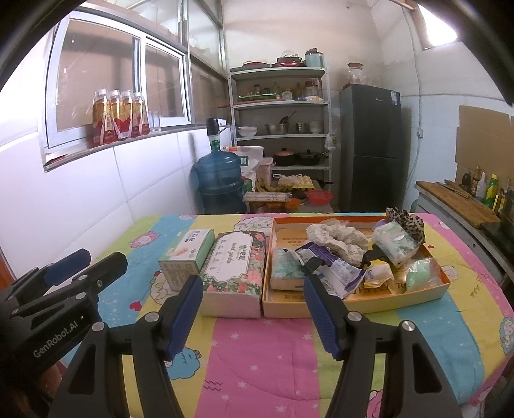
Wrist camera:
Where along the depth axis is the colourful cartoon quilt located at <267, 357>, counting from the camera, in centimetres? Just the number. 18.9
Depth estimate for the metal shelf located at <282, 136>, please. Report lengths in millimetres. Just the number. 1855
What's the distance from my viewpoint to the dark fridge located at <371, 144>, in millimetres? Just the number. 1552
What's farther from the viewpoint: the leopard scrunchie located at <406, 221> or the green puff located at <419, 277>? leopard scrunchie
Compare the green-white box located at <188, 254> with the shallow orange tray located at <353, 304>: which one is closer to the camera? shallow orange tray
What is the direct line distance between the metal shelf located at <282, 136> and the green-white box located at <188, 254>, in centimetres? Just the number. 188.1
